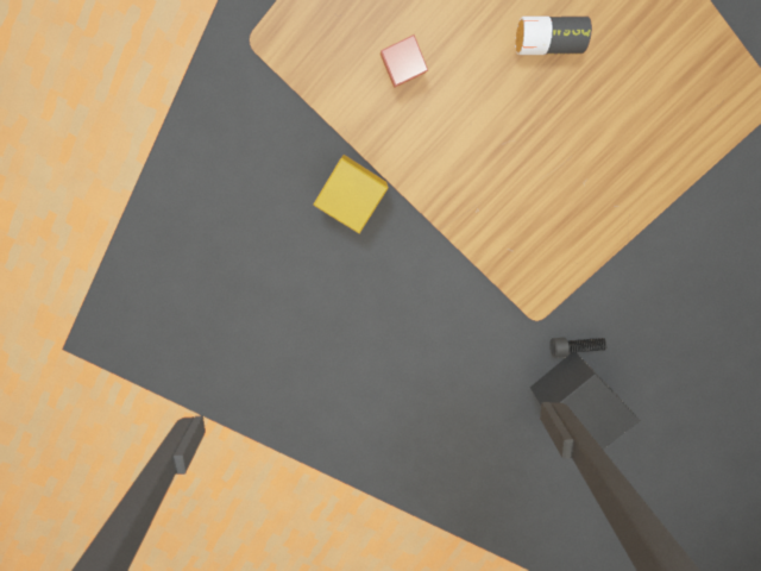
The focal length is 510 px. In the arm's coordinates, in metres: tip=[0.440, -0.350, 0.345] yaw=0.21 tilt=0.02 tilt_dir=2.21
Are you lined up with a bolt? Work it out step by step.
Bolt: pixel (572, 346)
Spot straight below the gripper: (370, 208)
Gap right in the picture ≈ 0.182 m
Gap up in the picture ≈ -0.137 m
Picture right, in the arm's axes = (cos(yaw), sin(yaw)) = (cos(0.21), sin(0.21)) = (0.978, 0.208)
Picture up, in the arm's axes = (-sin(yaw), cos(yaw)) = (-0.208, 0.978)
Move = gap right * picture right + gap up * picture up = 0.182 * (0.978, 0.208) + (-0.137) * (-0.208, 0.978) = (0.206, -0.096) m
Goal = tip + move = (0.440, -0.350) + (0.206, -0.096) = (0.646, -0.446) m
Length of the move = sqrt(0.206^2 + (-0.096)^2) = 0.227 m
Lined up (within 0.02 m)? 0.227 >= 0.02, so no
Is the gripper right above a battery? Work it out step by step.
Battery: pixel (553, 35)
Spot straight below the gripper: (370, 208)
Gap right in the picture ≈ 0.139 m
Gap up in the picture ≈ 0.123 m
Picture right, in the arm's axes = (cos(yaw), sin(yaw)) = (cos(0.21), sin(0.21)) = (0.978, 0.208)
Picture up, in the arm's axes = (-sin(yaw), cos(yaw)) = (-0.208, 0.978)
Move = gap right * picture right + gap up * picture up = 0.139 * (0.978, 0.208) + 0.123 * (-0.208, 0.978) = (0.110, 0.149) m
Goal = tip + move = (0.440, -0.350) + (0.110, 0.149) = (0.550, -0.201) m
Length of the move = sqrt(0.110^2 + 0.149^2) = 0.185 m
Lined up (within 0.02 m)? 0.185 >= 0.02, so no
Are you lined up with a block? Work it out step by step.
Block: pixel (351, 194)
Spot straight below the gripper: (370, 208)
Gap right in the picture ≈ -0.015 m
Gap up in the picture ≈ 0.011 m
Picture right, in the arm's axes = (cos(yaw), sin(yaw)) = (cos(0.21), sin(0.21)) = (0.978, 0.208)
Picture up, in the arm's axes = (-sin(yaw), cos(yaw)) = (-0.208, 0.978)
Move = gap right * picture right + gap up * picture up = -0.015 * (0.978, 0.208) + 0.011 * (-0.208, 0.978) = (-0.017, 0.008) m
Goal = tip + move = (0.440, -0.350) + (-0.017, 0.008) = (0.423, -0.342) m
Length of the move = sqrt((-0.017)^2 + 0.008^2) = 0.019 m
Lined up (within 0.02 m)? 0.019 < 0.02, so yes
